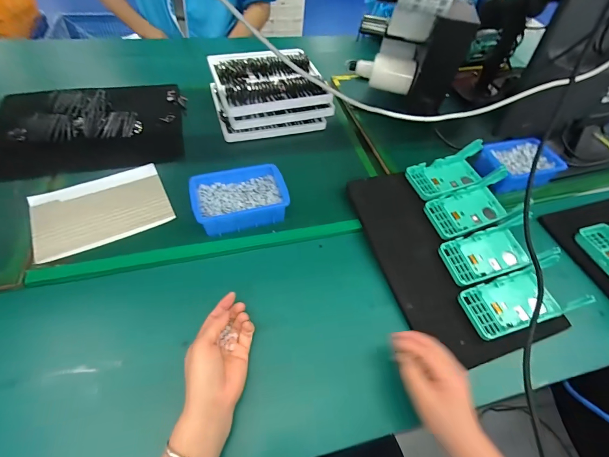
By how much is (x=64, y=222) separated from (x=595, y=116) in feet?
3.309

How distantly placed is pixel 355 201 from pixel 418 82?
1.107ft

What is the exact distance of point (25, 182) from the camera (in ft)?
1.680

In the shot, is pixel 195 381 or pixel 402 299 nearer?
pixel 195 381

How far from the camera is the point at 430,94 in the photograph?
66.8 centimetres

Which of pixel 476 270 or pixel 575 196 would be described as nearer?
pixel 476 270

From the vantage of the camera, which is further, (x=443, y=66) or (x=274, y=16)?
(x=274, y=16)

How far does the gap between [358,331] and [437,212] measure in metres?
0.252

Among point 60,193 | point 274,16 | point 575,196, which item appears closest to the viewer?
point 60,193

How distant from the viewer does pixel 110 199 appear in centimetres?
52.4

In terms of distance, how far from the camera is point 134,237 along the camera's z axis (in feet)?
1.597

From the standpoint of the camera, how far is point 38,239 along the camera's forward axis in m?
0.458

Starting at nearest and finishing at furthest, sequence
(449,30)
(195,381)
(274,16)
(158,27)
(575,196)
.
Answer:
(195,381), (449,30), (575,196), (158,27), (274,16)

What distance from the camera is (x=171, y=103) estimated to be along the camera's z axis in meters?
0.674

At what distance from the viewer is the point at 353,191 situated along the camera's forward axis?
53.9 centimetres

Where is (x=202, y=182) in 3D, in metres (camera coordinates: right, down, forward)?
(-0.171, -0.077, 0.503)

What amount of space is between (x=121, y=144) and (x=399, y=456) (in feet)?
2.498

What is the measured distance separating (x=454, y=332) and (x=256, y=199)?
1.195 ft

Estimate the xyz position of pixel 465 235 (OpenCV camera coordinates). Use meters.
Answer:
(0.278, 0.013, 0.518)

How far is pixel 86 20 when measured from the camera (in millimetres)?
1724

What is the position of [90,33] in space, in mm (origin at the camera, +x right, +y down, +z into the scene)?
(-1269, -1154, 1780)

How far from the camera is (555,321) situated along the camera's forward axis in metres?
0.464

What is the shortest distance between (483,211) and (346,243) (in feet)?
0.887
